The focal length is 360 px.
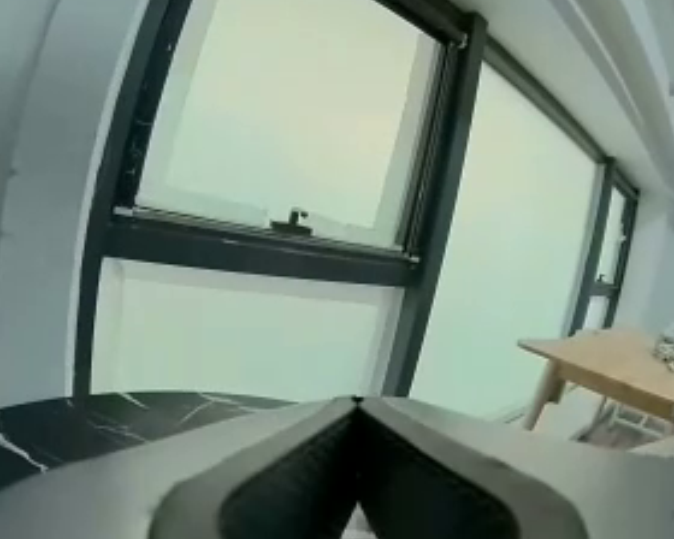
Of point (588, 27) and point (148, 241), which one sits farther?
point (588, 27)

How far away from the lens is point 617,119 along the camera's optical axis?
141.5 cm

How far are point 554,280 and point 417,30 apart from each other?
1616mm

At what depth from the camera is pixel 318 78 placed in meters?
0.872

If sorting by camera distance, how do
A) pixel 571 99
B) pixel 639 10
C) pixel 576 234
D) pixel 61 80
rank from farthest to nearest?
1. pixel 576 234
2. pixel 571 99
3. pixel 639 10
4. pixel 61 80

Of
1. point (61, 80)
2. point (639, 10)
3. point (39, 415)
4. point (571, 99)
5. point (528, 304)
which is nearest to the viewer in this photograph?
point (61, 80)

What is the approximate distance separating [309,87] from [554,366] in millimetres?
1122

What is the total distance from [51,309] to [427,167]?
1010mm

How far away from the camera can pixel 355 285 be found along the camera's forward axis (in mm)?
1089

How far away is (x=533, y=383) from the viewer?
82.01 inches

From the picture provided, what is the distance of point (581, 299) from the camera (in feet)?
7.002

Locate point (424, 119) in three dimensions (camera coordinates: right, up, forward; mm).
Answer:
(281, 481, 1077)

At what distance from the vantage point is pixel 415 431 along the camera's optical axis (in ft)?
0.291

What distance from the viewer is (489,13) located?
96.9 cm

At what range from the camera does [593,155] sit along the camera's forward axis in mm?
1883

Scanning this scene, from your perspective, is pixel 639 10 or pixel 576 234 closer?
pixel 639 10

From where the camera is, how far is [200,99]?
741mm

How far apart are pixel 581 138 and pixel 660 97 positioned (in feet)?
1.646

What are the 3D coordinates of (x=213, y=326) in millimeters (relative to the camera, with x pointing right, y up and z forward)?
(-306, -143, 883)

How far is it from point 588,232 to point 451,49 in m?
1.748

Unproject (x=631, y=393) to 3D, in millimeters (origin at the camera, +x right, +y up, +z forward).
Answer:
(798, -365, 815)

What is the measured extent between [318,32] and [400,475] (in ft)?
3.287

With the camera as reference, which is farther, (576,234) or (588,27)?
(576,234)
